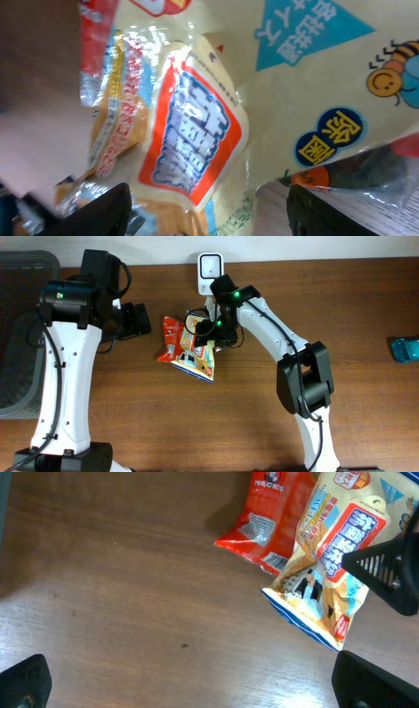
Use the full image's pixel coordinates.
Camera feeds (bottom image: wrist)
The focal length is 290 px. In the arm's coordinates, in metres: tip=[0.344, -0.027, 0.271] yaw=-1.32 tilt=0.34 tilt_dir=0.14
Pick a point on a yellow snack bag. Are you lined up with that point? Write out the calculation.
Yellow snack bag: at (345, 540)
Where the gripper would land: (185, 566)
Gap right in the image: about 0.176 m
Gap up in the image: about 0.038 m
Image right, in the arm's axes = (cos(yaw), sin(yaw)) = (cos(-1.32), sin(-1.32)) = (0.248, -0.969)
Image up, in the arm's axes = (-sin(yaw), cos(yaw)) = (0.969, 0.248)
Move = gap right * image right + gap up * image up = 0.176 * (0.248, -0.969) + 0.038 * (0.969, 0.248) = (0.080, -0.161) m
New position = tip + move = (0.344, -0.027) + (0.080, -0.161) = (0.424, -0.188) m
Distance to move = sqrt(0.080^2 + (-0.161)^2) = 0.180 m
Lined up (within 0.02 m)? 0.180 >= 0.02, so no
